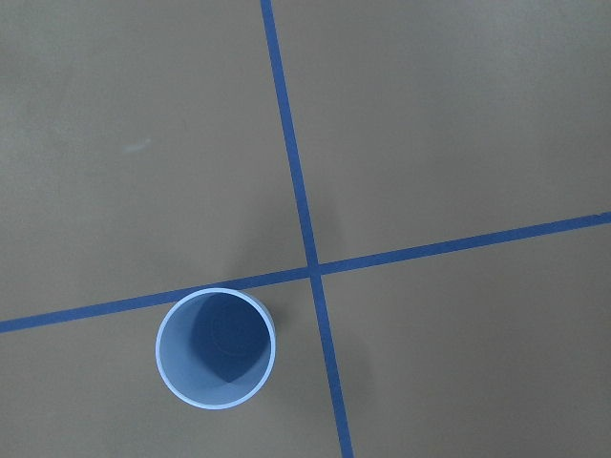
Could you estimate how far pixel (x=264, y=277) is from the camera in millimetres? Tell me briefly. The distance between the lens and pixel (x=264, y=277) is 403 millimeters.
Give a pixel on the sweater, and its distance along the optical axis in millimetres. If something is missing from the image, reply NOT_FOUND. NOT_FOUND
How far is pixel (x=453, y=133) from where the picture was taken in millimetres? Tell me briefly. The depth of pixel (x=453, y=133) is 414 millimeters.
